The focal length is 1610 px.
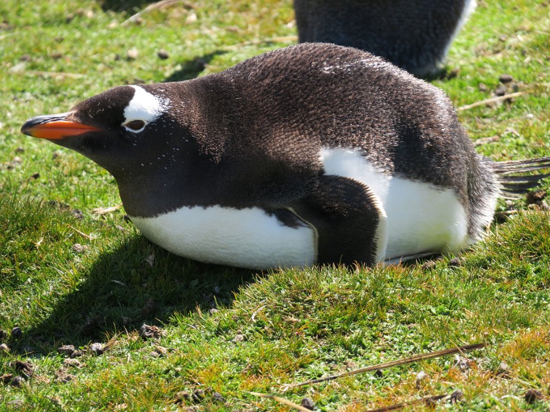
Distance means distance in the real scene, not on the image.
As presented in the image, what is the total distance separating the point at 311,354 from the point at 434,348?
68 cm

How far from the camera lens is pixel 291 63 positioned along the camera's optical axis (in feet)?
34.8

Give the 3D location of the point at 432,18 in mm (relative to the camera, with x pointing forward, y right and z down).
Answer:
(16241, 1587, -1896)

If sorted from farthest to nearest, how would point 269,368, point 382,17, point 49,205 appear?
1. point 382,17
2. point 49,205
3. point 269,368

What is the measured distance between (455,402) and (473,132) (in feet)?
21.9

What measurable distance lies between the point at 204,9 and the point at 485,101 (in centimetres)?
646

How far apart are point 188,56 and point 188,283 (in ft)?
25.9

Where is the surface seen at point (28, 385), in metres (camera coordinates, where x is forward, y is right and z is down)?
(8.96, -1.36, 1.00)

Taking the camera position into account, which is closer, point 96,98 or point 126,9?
point 96,98

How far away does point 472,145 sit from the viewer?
457 inches

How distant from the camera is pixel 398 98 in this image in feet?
34.6

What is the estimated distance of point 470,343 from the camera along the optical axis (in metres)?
8.69

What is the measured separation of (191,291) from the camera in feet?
34.5

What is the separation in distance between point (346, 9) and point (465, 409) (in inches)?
351

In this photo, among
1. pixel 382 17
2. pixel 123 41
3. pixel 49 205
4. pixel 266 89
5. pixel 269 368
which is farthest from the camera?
pixel 123 41

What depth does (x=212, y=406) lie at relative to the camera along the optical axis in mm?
8282

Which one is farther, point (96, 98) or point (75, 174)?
point (75, 174)

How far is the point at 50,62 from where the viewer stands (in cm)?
1833

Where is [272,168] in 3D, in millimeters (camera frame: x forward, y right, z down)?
(9813, -14, -229)

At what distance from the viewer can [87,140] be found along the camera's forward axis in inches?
391

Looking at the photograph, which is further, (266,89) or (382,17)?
(382,17)

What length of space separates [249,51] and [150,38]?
163cm

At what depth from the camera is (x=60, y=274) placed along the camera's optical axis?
11.0 m
